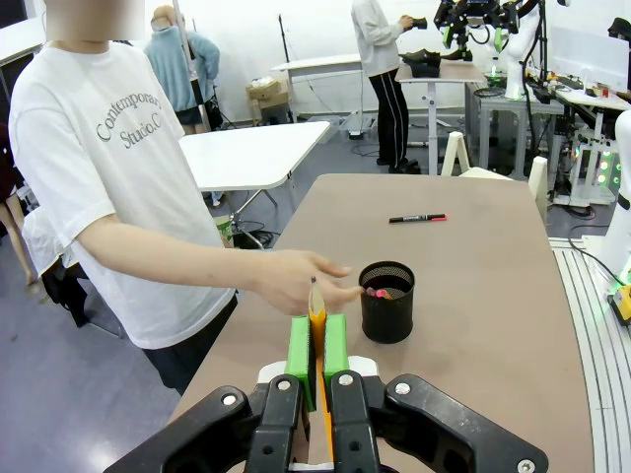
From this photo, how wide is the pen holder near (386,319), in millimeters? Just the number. 74
